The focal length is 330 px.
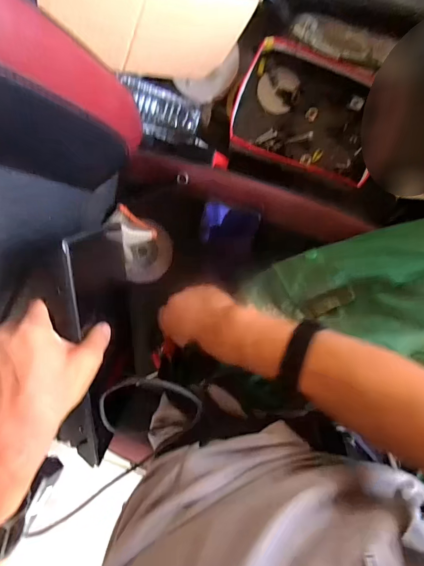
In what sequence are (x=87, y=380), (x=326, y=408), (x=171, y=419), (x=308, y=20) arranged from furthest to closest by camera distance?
1. (x=308, y=20)
2. (x=171, y=419)
3. (x=87, y=380)
4. (x=326, y=408)

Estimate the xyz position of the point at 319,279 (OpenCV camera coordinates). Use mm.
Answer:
(122, -4, 373)

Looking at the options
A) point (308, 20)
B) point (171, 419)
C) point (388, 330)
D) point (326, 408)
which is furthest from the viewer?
point (308, 20)

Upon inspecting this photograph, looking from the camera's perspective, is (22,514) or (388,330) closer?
(22,514)

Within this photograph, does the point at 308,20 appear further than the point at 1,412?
Yes

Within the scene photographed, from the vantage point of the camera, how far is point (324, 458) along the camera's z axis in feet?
0.926

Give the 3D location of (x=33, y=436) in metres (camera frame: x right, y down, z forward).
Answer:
(-0.150, 0.129, 0.277)

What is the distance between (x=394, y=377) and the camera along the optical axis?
251 millimetres

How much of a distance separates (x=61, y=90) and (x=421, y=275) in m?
0.368

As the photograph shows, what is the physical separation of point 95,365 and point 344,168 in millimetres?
437

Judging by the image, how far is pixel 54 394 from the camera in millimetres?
286

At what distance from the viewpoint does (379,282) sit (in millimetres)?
347

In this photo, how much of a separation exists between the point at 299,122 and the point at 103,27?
308 mm

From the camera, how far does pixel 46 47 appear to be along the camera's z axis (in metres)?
0.235

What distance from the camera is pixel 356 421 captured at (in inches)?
10.33

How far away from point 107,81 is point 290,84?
1.018 ft

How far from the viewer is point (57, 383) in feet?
0.945

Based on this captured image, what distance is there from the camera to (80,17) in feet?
0.932

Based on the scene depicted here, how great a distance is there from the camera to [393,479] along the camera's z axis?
1.019ft

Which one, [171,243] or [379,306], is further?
[171,243]

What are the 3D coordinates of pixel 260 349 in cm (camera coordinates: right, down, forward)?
(4.6, 6.2, 30.9)

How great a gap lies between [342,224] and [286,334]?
0.183 meters

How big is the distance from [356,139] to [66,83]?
41.5 cm
